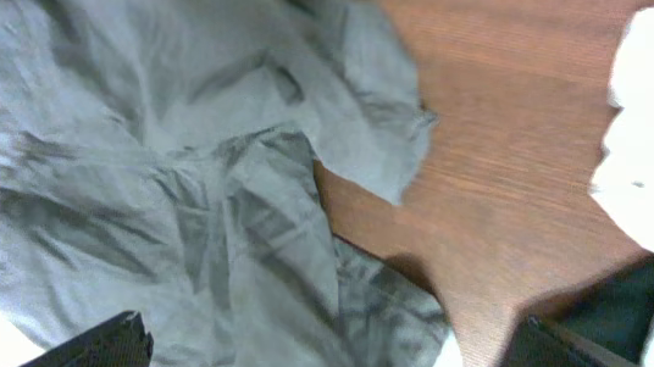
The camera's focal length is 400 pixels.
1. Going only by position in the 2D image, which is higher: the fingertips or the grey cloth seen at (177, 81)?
the grey cloth seen at (177, 81)
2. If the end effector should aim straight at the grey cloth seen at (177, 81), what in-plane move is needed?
5.1 inches left, 0.6 inches up
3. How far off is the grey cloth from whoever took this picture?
~13.0 inches
